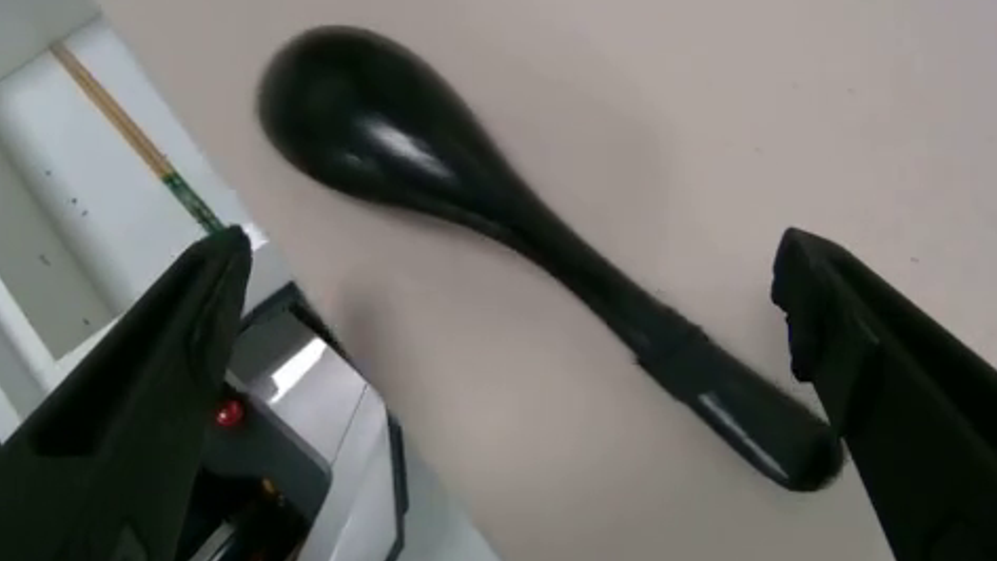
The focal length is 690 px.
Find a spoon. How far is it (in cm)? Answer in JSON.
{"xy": [536, 247], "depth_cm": 15.6}
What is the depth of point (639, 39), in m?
0.188
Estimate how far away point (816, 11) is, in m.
0.192
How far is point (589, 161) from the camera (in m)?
0.182
